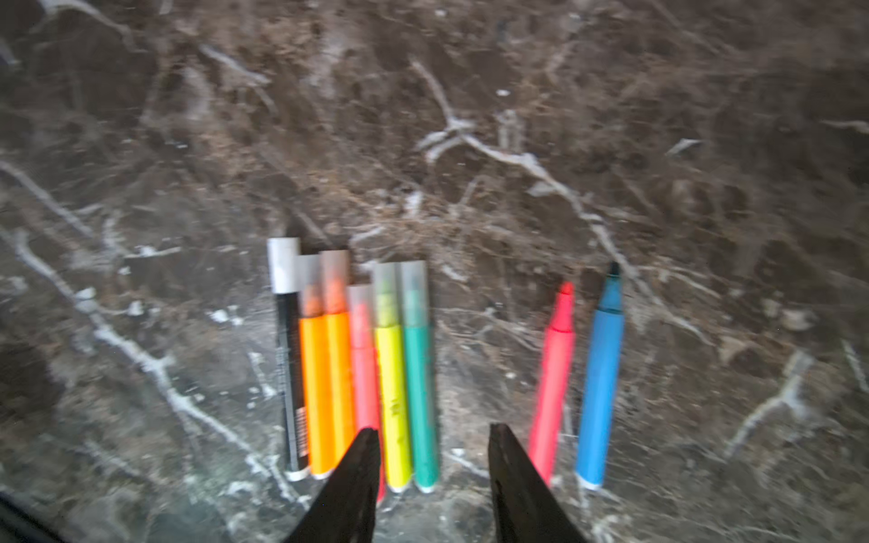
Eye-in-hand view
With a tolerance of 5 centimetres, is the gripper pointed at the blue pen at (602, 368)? nope
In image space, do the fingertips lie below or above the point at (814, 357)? below
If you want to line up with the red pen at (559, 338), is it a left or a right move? right
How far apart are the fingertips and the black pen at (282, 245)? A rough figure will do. around 14 centimetres
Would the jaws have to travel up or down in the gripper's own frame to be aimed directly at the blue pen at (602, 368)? down
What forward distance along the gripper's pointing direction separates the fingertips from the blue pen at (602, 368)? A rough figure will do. around 7 centimetres
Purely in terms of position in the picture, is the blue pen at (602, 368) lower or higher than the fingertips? higher
